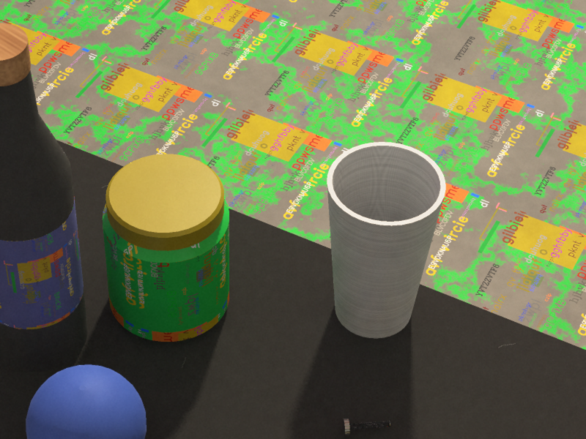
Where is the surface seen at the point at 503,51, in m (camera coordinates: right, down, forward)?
(0.324, -0.258, 2.359)

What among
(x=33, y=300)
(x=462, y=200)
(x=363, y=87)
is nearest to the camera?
(x=33, y=300)

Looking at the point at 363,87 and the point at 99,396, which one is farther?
the point at 363,87

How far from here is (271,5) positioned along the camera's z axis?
95.32 inches

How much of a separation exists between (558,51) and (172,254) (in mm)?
1580

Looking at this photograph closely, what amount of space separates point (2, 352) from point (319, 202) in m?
1.225

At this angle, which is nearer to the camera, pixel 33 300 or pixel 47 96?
pixel 33 300

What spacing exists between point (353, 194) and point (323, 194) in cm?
120.7

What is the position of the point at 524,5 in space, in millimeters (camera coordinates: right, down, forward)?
(369, -341, 2441)

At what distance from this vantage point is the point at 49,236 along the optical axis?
2.777 feet

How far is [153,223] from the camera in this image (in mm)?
877

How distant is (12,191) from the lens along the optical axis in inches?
32.21

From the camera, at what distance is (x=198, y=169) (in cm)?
90.9

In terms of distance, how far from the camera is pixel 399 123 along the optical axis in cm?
223.9

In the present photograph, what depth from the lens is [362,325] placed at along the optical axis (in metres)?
0.940

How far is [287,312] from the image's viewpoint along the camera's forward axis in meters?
0.962

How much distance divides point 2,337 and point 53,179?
12.8cm
